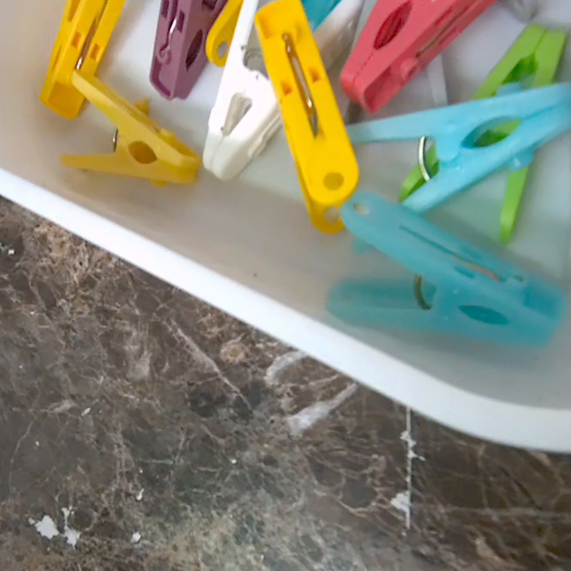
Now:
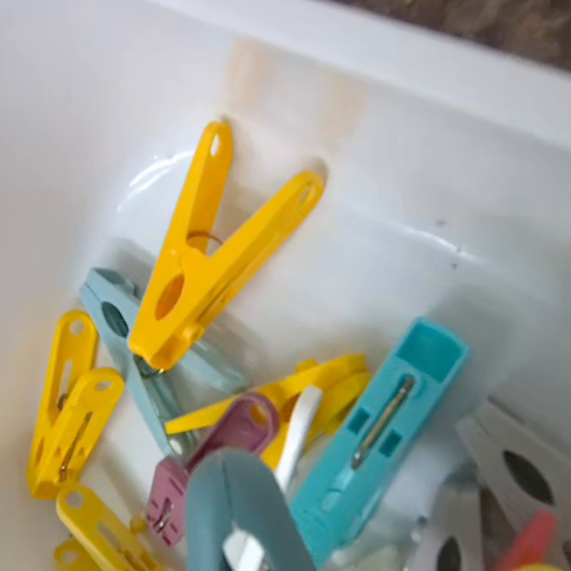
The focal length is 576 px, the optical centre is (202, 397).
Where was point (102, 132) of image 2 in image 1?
out of view
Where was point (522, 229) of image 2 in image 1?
out of view
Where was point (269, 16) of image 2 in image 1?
out of view
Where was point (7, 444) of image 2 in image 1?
[26, 63]
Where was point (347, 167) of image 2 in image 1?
out of view
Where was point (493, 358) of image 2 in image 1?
out of view
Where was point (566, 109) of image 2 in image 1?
out of view
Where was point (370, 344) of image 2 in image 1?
out of view
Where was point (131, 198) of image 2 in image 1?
out of view
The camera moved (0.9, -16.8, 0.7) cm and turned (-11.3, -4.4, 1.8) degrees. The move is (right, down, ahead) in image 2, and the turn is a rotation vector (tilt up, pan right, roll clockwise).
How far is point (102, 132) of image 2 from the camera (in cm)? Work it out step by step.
In image 1: out of view, so can't triangulate
Depth ≈ 14.3 cm
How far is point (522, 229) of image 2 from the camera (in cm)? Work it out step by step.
In image 1: out of view, so can't triangulate
Depth ≈ 10.8 cm
